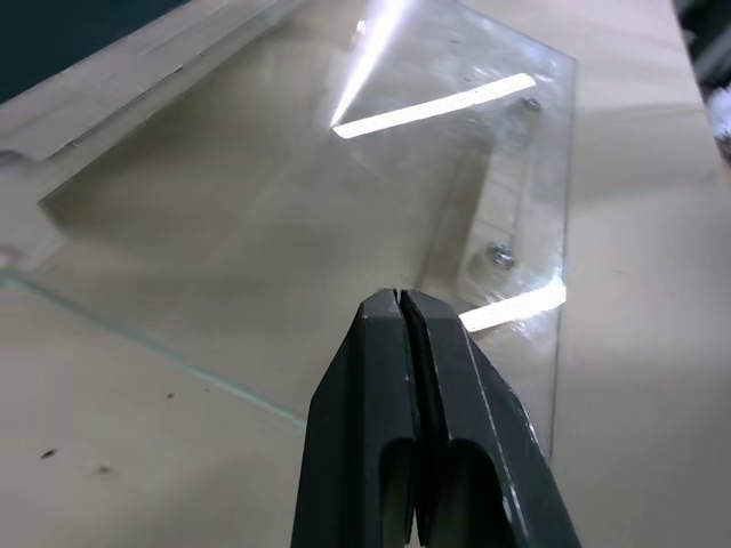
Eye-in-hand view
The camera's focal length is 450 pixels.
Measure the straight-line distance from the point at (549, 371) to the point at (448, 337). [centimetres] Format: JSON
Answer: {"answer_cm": 10.2}
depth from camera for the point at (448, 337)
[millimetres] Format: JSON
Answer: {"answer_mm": 72}
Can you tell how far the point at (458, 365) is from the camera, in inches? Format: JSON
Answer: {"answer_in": 2.6}
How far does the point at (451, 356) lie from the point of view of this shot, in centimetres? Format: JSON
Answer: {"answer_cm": 6.8}
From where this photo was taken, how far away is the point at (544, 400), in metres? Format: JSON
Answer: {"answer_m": 0.150}
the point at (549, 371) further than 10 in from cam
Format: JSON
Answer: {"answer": false}
